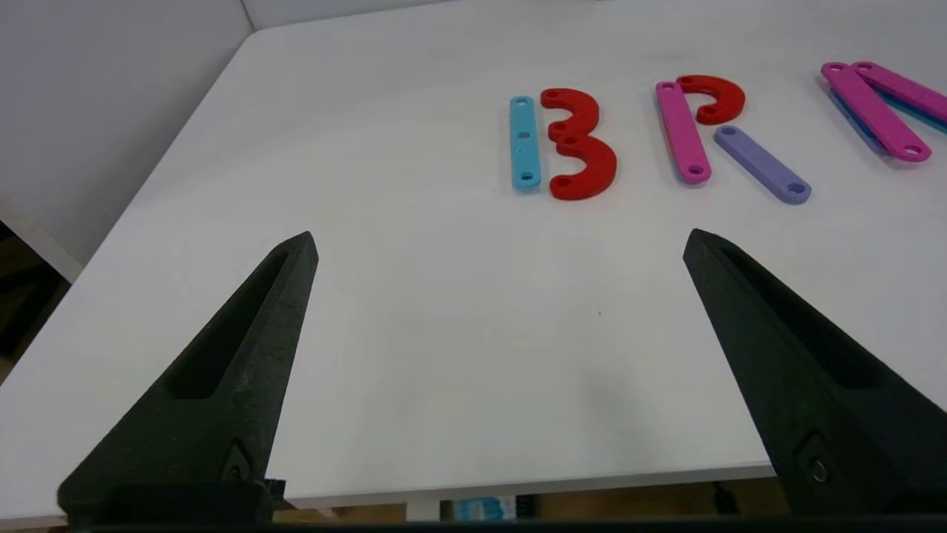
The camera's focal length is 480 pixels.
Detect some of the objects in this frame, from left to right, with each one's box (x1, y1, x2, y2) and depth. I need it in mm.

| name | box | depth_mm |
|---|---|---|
| blue plastic strip | [510, 96, 542, 190] | 344 |
| red curved plastic piece | [541, 88, 599, 141] | 381 |
| red curved plastic piece | [550, 135, 617, 200] | 329 |
| pink plastic strip | [656, 81, 711, 184] | 330 |
| red curved plastic piece | [677, 75, 746, 125] | 367 |
| blue plastic strip | [714, 125, 812, 204] | 299 |
| pink plastic strip | [821, 62, 931, 162] | 305 |
| pink plastic strip | [852, 61, 947, 121] | 332 |

